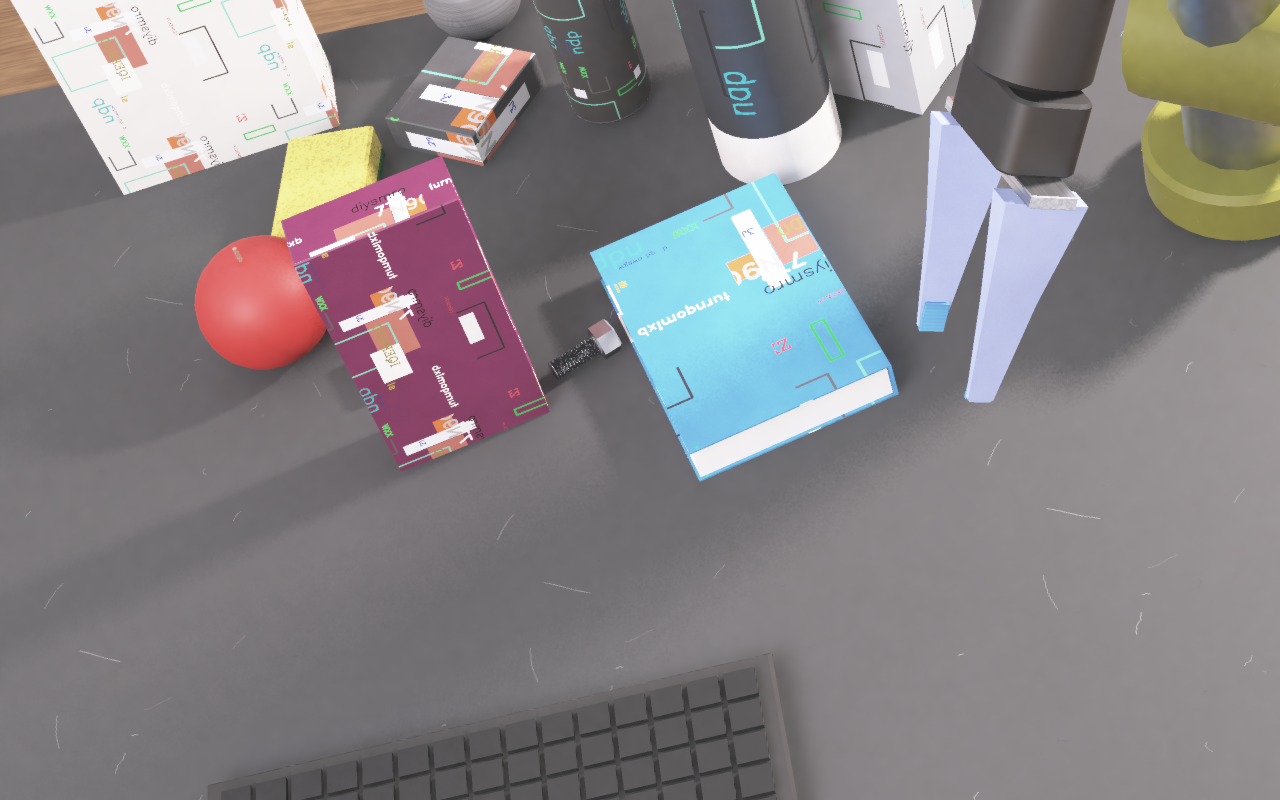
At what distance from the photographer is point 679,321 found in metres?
1.337

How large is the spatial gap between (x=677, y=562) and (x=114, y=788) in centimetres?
32.2

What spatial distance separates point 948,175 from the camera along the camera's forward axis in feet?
3.447

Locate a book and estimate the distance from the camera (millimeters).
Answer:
(742, 326), 1323 millimeters

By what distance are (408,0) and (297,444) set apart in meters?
1.775

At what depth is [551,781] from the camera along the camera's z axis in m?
1.170

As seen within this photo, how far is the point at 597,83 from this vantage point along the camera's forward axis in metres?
1.466

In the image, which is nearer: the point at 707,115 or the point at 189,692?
the point at 189,692

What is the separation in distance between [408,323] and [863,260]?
27.3cm

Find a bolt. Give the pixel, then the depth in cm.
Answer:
[588,349], 135.8 cm

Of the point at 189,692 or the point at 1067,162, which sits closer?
the point at 1067,162

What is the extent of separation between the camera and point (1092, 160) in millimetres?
1372

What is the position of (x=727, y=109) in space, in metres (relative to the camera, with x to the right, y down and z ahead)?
(0.051, -0.170, 1.384)

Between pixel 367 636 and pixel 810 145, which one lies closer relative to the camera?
pixel 367 636

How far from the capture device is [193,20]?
58.19 inches

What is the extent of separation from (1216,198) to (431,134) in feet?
1.633

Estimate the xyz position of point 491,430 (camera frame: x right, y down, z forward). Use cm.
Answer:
(-8.4, 1.7, 134.7)

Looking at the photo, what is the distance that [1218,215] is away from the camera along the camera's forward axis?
129.1 centimetres

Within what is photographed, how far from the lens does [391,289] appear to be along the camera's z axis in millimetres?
1252
